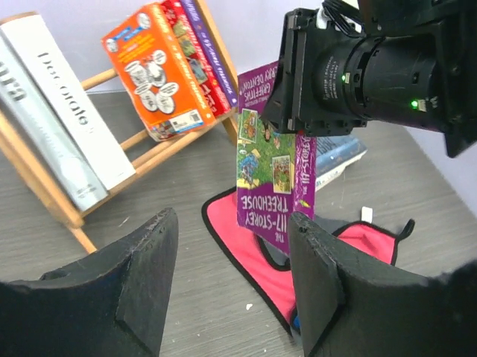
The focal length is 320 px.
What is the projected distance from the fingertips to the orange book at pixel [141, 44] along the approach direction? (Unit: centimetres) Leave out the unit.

40.3

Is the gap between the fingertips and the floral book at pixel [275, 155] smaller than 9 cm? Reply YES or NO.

NO

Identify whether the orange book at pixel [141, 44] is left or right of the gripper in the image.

left

